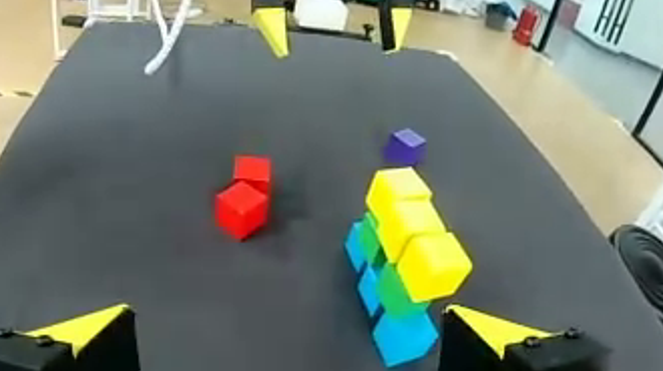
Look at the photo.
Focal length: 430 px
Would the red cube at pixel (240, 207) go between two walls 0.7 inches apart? no
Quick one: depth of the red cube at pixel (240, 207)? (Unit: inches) 12.7
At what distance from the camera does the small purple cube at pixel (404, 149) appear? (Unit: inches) 17.7
